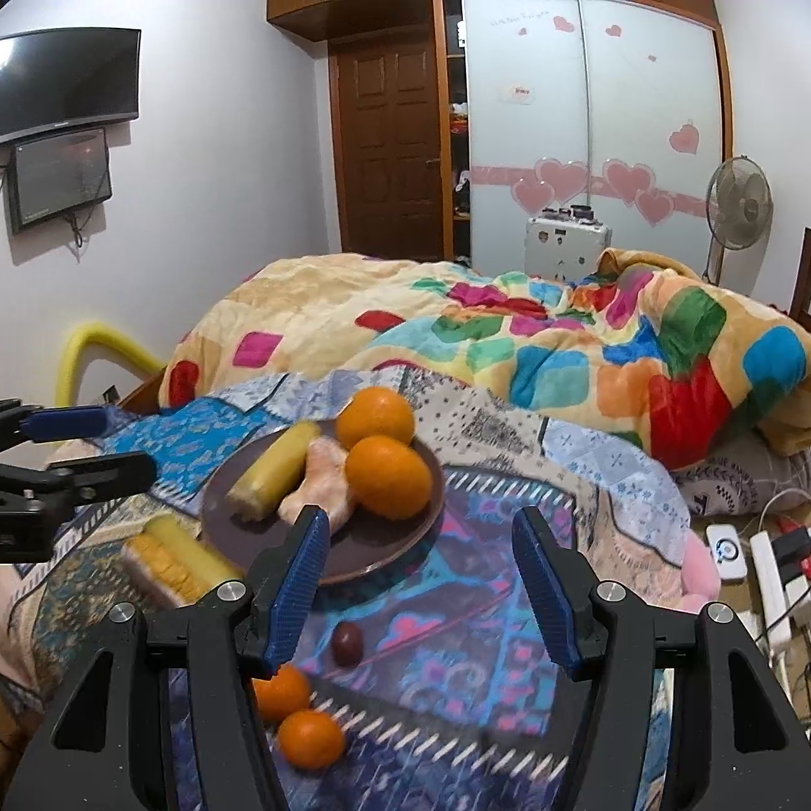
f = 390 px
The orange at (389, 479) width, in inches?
2.4in
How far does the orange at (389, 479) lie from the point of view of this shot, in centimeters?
24.5cm
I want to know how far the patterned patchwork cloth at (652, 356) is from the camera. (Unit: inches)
21.5in
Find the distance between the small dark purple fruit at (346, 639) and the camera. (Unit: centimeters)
19.2cm
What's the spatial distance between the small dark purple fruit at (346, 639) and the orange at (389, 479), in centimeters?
10.2cm
